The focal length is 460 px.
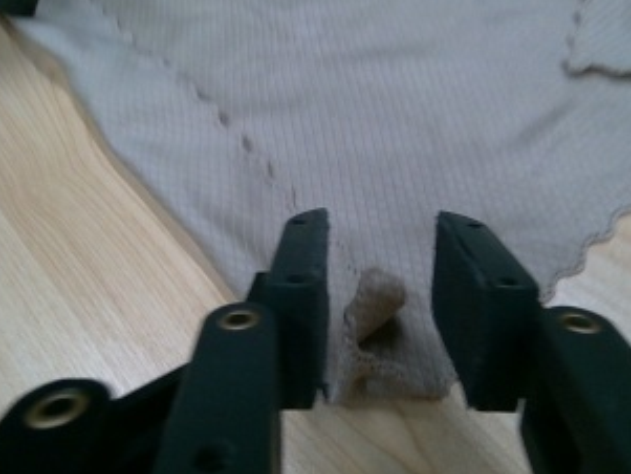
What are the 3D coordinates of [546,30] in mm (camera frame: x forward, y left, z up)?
(168, -88, 79)

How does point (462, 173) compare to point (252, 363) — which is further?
point (462, 173)

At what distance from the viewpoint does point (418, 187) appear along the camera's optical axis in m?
0.144

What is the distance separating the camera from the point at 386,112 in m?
0.159

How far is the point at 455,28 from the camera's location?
17.4 cm

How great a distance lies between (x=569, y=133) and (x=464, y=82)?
40 mm

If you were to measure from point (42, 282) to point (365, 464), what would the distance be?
0.112m

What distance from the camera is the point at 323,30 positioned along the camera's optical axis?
182 millimetres

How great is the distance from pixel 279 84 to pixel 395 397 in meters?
0.117

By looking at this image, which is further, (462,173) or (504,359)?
(462,173)

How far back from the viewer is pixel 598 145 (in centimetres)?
14.2

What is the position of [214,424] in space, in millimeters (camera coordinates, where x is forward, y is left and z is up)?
(52, 11, -21)

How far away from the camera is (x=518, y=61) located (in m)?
0.162

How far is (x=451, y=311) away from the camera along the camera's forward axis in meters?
0.086

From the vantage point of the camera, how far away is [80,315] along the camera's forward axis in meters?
0.140

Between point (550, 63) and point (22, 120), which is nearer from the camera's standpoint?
point (550, 63)

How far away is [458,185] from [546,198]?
0.088 feet

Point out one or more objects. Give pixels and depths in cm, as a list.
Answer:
- small roll [378, 298]: 10.6 cm
